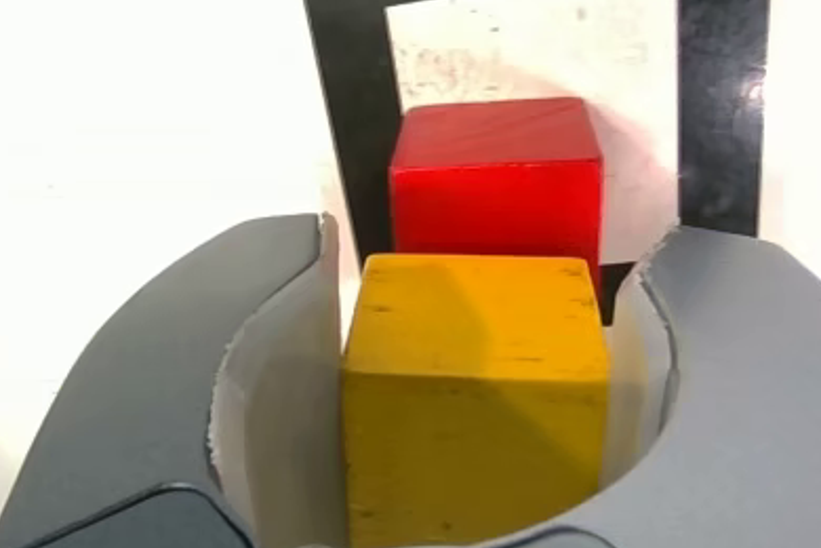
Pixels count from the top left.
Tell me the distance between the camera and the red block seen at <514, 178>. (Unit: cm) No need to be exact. 16
